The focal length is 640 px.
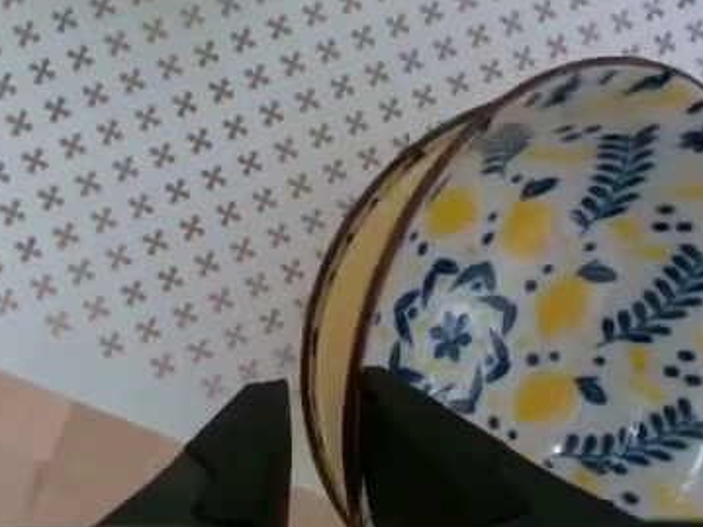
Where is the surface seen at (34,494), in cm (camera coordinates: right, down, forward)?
(-16.7, 12.3, 31.2)

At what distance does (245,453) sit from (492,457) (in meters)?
0.028

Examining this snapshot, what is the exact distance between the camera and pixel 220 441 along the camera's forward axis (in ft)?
0.250

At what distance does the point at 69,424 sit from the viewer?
317mm

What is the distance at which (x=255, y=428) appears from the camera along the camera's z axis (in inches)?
3.16

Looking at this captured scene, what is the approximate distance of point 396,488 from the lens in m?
0.084

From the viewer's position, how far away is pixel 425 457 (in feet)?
0.247

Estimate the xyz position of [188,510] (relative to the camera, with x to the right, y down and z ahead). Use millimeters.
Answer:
(-16, 24, 60)

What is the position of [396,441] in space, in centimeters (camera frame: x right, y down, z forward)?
(0.6, 2.3, 8.3)

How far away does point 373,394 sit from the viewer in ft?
0.314

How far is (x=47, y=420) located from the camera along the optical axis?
314 millimetres

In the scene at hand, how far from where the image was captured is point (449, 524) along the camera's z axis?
6.8 centimetres

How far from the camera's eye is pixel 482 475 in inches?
2.75
